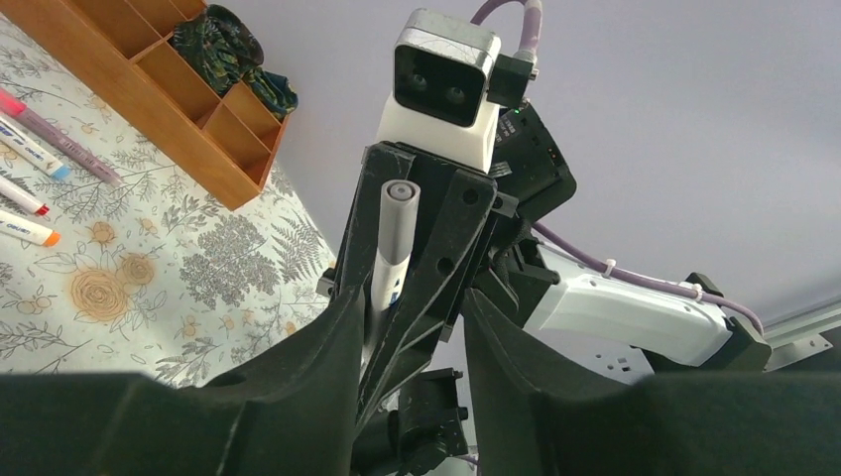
how much further does the gripper need to advance to be level with the white pen near x=25, y=146

approximately 17.4 cm

Give the along-axis distance from the fingertip plane to the grey pen cap.

approximately 1.7 cm

How much do the fingers need to go left or right to get in line with the grey pen cap?

left: 0.5 cm

Is the gripper more to the left than the white pen near x=25, y=146 is? True or false?

false

